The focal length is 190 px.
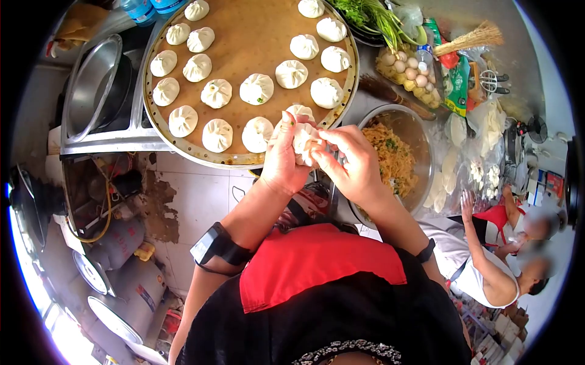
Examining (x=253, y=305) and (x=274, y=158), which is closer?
(x=253, y=305)

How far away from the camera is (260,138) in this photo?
350mm

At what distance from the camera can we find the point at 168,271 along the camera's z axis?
143.5 cm

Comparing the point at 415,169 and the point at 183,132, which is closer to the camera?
the point at 183,132

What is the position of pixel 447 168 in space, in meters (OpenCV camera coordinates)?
(0.721, -0.071, 0.669)

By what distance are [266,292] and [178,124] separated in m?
0.339

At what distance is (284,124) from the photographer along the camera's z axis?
24.6 cm

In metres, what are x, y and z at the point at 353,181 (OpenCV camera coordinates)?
(0.077, -0.003, 0.239)

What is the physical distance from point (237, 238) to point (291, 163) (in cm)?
14.1

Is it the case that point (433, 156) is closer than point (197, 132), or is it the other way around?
point (197, 132)

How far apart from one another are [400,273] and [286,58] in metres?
0.466

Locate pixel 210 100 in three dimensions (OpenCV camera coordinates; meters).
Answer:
(-0.169, -0.168, 0.320)

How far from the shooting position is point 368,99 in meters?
0.521

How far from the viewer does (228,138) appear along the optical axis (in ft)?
1.136

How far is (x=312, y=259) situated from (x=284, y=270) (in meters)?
0.033

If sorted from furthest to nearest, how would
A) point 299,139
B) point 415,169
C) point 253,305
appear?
point 415,169
point 299,139
point 253,305

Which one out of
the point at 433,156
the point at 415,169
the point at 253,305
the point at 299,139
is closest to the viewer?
the point at 253,305

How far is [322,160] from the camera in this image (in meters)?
0.254

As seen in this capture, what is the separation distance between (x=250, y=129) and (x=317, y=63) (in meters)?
0.223

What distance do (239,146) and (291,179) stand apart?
0.569 feet

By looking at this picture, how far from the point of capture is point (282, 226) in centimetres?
37.7

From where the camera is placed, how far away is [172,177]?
1.222 metres

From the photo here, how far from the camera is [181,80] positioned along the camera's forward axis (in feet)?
1.039
